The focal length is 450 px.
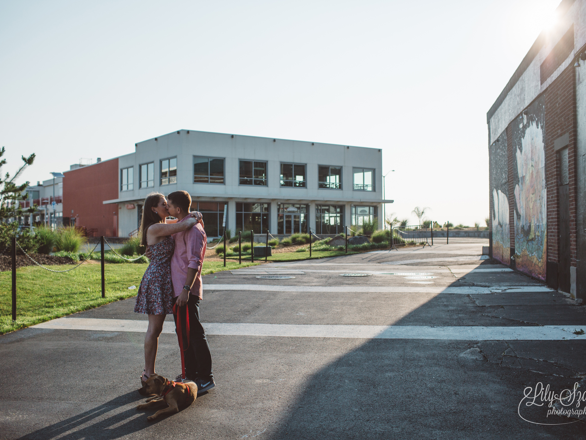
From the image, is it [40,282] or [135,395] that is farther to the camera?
[40,282]

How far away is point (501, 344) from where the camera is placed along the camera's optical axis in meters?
5.45

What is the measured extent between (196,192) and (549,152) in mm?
29313

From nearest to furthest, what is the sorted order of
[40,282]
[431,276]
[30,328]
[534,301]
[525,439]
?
[525,439] < [30,328] < [534,301] < [40,282] < [431,276]

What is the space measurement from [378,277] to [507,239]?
203 inches

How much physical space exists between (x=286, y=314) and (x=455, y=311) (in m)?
2.83

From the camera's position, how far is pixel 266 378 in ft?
14.6

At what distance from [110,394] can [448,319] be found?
4.98 metres

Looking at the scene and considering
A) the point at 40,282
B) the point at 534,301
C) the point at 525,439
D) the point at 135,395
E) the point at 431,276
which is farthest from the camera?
the point at 431,276

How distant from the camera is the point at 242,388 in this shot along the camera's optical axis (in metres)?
4.20

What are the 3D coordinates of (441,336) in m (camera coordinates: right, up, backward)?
(1.96, -1.53, -5.95)

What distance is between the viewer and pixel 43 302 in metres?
8.50

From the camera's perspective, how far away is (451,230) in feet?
141

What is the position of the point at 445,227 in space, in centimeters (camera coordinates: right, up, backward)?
(1520, -78, -4503)

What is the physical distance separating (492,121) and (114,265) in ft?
48.9

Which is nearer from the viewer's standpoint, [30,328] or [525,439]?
[525,439]

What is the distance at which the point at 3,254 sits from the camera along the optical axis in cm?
1105

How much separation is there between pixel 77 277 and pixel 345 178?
33.2 meters

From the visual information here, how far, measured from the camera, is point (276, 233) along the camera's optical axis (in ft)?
131

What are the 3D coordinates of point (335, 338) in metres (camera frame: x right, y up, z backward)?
(0.56, -1.57, -5.95)

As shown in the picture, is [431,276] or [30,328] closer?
[30,328]

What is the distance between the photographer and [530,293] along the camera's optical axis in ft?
30.5

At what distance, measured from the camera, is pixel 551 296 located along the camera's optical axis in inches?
344
